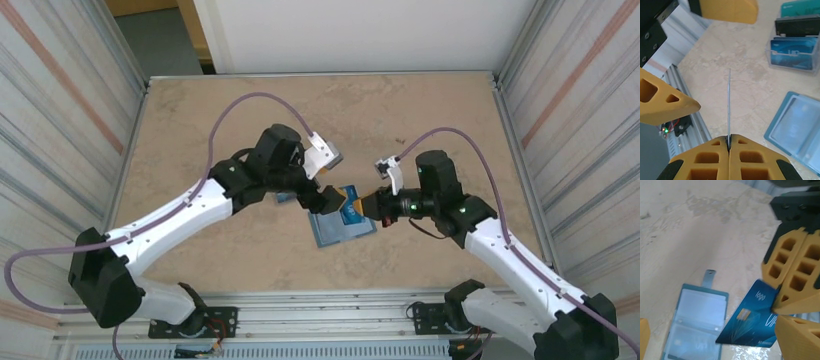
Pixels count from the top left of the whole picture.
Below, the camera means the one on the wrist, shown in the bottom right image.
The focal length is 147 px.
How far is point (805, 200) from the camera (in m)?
0.114
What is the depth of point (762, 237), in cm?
42.2
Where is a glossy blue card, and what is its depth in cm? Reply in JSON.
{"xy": [750, 320], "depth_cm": 11.0}
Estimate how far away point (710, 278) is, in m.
0.340
